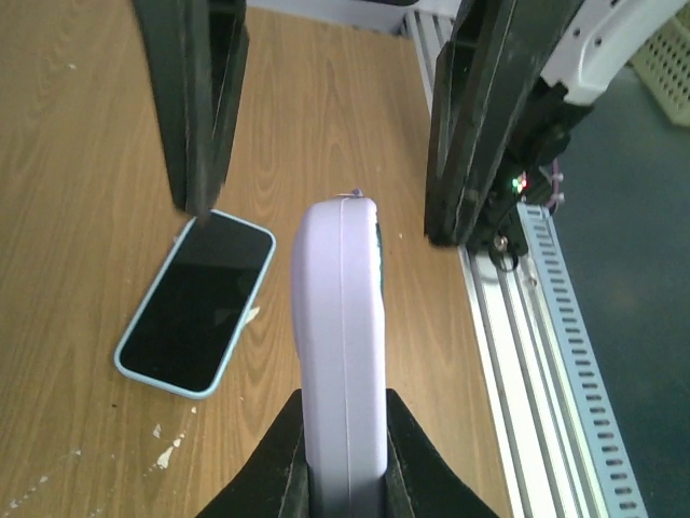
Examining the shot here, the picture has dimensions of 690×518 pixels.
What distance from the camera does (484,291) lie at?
420mm

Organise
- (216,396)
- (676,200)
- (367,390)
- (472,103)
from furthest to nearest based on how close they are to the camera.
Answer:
(676,200), (216,396), (472,103), (367,390)

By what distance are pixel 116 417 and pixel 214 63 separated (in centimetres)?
27.1

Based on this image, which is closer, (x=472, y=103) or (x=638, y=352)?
(x=472, y=103)

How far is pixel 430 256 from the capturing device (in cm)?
42.1

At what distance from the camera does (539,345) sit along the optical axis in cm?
40.6

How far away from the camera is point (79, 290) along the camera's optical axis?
1.048 ft

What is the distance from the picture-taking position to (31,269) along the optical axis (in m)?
0.318

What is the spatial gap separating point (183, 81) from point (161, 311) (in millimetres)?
272

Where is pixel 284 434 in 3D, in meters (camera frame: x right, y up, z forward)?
(-0.010, -0.029, 0.072)

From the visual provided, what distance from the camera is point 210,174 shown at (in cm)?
9.4

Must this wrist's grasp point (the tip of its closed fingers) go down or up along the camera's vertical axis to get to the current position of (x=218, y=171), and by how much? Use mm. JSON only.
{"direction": "up", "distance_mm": 56}

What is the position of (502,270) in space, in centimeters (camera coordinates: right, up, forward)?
(16.3, -0.7, 43.2)

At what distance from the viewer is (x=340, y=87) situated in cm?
50.2

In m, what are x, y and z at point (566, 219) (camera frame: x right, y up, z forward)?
(0.264, 0.052, 0.498)

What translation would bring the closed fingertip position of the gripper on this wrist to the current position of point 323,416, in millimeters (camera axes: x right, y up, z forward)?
(-3, 13, -36)

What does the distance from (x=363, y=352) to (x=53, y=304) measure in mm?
335

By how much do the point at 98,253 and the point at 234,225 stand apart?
0.109 m

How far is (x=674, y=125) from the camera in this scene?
2.171 ft

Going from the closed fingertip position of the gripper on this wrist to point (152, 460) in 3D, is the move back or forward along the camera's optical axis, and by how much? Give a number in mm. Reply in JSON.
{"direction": "forward", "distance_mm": 187}

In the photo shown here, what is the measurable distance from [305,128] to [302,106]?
0.034 metres

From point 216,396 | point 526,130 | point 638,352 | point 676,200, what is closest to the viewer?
point 216,396

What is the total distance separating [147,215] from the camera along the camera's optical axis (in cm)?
36.3

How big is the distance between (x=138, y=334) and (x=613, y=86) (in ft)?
2.499

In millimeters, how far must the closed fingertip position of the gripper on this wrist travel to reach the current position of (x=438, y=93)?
86

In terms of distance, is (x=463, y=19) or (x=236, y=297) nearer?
(x=463, y=19)

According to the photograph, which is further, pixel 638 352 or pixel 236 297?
pixel 638 352
